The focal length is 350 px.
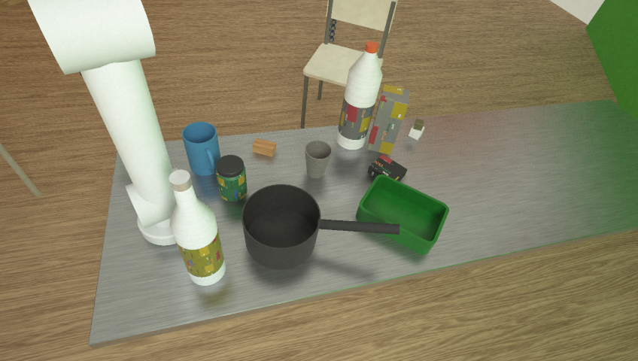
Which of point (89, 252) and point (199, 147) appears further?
point (89, 252)

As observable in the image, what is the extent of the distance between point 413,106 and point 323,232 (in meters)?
2.19

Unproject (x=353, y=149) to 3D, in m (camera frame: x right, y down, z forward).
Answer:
(0.105, -0.094, 1.038)

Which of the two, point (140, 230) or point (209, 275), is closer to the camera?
point (209, 275)

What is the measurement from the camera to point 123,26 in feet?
1.32

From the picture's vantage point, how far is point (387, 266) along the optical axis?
79.6 cm

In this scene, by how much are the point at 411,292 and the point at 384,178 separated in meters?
1.04

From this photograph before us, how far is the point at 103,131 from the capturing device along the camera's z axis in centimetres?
224.8

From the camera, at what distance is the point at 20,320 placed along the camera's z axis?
1473 mm

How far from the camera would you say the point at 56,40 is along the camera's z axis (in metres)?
0.38

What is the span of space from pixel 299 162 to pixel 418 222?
36.3cm

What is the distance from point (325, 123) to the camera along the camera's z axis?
8.280 ft

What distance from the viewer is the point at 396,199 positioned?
0.93 metres

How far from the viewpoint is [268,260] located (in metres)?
0.73

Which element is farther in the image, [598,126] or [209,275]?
[598,126]

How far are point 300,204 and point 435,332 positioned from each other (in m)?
1.18

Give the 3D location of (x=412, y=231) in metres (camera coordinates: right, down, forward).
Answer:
(0.233, 0.127, 0.863)
